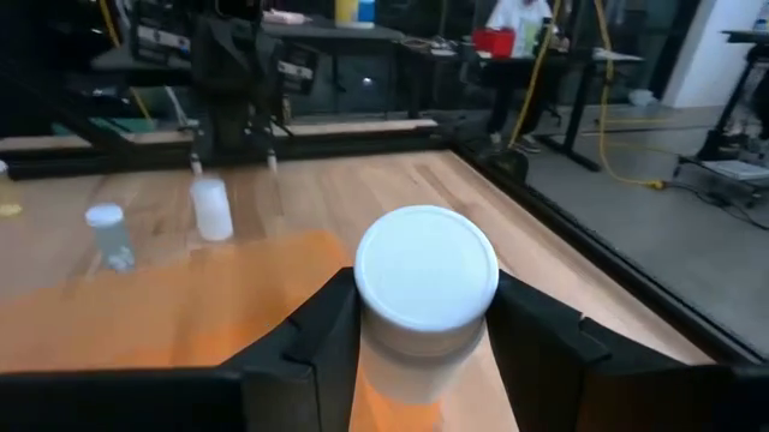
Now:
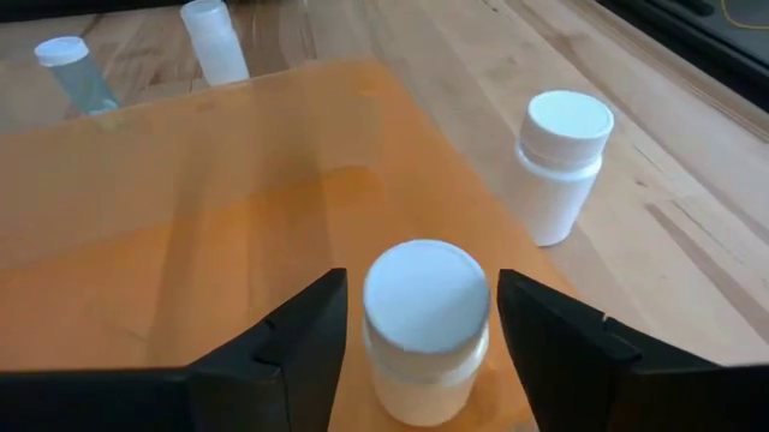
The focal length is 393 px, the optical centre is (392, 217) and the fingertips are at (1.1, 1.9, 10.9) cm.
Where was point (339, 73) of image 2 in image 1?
[306, 240]
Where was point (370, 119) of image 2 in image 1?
[324, 270]
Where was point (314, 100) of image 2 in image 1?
[287, 257]
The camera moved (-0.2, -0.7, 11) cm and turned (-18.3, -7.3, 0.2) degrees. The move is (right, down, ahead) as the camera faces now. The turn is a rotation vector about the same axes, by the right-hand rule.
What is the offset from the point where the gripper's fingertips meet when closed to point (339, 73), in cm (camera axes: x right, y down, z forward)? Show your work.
In image 1: (306, 240)
Lens distortion: small
Without the rotation = (306, 240) rotated by (18.3, 7.3, -0.2) degrees = (356, 113)
Disparity in y = 113 - 73 = 40 px
Pixels from centre = 113 - 217 = -104 px
Depth = (focal length · move down - pixels from centre · move ahead) / disparity = (393 · (-0.7) - (-104) · 11) / 40 = (-275.1 - (-1144)) / 40 = 868.9 / 40 = 21.7 cm
Right of the camera = (x - centre x) · depth / focal length = (339 - 392) · 21.7 / 393 = -2.9 cm
Down from the camera = (y - centre y) · depth / focal length = (73 - 217) · 21.7 / 393 = -8.0 cm
From the fingertips = (right, down, depth) - fingertips = (-2.9, -8.0, 21.7) - (1.1, 1.9, 10.9) = (-4.0, -9.9, 10.8) cm
Between the fingers? no
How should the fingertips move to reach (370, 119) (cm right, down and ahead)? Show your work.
In image 1: (324, 270)
Lens distortion: small
Without the rotation = (324, 270) rotated by (18.3, 7.3, -0.2) degrees = (375, 143)
Disparity in y = 143 - 119 = 24 px
Pixels from centre = 143 - 217 = -74 px
Depth = (focal length · move down - pixels from centre · move ahead) / disparity = (393 · (-0.7) - (-74) · 11) / 24 = (-275.1 - (-814)) / 24 = 538.9 / 24 = 22.5 cm
Right of the camera = (x - centre x) · depth / focal length = (370 - 392) · 22.5 / 393 = -1.3 cm
Down from the camera = (y - centre y) · depth / focal length = (119 - 217) · 22.5 / 393 = -5.6 cm
From the fingertips = (right, down, depth) - fingertips = (-1.3, -5.6, 22.5) - (1.1, 1.9, 10.9) = (-2.4, -7.5, 11.6) cm
Between the fingers? no
